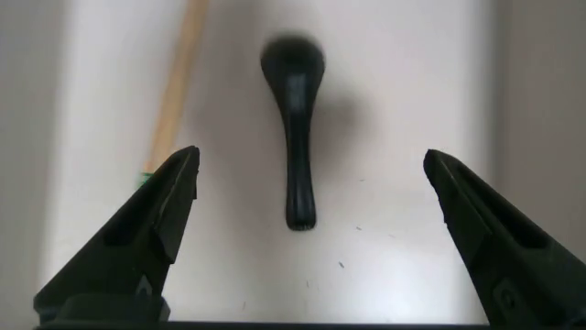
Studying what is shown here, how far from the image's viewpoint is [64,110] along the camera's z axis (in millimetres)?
222

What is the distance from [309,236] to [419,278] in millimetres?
89

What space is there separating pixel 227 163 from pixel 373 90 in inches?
5.05

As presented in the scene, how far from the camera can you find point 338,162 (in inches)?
9.28

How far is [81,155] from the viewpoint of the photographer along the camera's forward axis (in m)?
0.224

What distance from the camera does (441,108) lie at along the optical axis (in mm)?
235

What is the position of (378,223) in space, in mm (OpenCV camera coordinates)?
(68, 46, 234)

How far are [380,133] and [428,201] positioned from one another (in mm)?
65

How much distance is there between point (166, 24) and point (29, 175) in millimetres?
147

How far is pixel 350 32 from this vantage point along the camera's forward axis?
233mm

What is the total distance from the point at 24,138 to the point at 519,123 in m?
0.329

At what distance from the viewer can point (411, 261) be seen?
22.9 centimetres

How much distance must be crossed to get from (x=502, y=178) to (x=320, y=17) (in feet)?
0.591

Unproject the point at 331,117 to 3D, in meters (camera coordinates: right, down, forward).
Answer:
(0.031, -0.036, 0.235)

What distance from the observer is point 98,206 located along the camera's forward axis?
0.731 ft

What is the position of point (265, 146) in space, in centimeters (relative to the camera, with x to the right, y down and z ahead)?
(-2.0, -1.4, 23.6)

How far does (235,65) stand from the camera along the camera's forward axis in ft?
0.777

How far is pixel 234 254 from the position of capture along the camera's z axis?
228mm
